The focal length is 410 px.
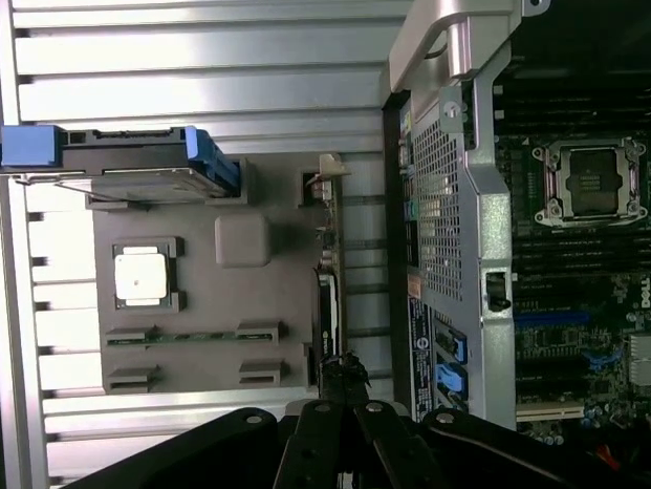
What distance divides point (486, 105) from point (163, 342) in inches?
11.52

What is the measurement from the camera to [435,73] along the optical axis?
309 mm

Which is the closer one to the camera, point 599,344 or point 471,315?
point 471,315

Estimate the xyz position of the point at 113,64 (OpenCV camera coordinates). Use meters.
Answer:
(-0.186, -0.158, 0.361)

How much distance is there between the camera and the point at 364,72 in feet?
1.210

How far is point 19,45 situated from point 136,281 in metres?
0.233

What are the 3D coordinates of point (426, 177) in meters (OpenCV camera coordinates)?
(0.071, -0.047, 0.292)

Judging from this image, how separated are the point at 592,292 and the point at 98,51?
48.4 cm

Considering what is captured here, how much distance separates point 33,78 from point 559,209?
473 millimetres

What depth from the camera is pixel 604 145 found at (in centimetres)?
35.8

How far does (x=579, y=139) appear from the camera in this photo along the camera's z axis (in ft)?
1.173

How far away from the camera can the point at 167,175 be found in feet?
0.726

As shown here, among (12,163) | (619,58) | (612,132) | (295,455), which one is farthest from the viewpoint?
(612,132)

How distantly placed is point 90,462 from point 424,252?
1.149 feet

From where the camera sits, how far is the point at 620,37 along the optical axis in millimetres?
277

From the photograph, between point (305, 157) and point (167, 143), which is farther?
point (305, 157)

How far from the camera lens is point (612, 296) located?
363 millimetres

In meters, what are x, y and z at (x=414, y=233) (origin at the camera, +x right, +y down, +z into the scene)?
(0.070, -0.009, 0.326)

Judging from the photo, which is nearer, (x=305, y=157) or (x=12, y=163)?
(x=12, y=163)

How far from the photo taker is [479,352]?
0.209 metres

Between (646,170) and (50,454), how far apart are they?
58.9 centimetres

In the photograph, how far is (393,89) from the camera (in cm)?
31.1

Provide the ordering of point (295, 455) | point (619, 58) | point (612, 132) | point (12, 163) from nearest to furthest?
point (295, 455) < point (12, 163) < point (619, 58) < point (612, 132)
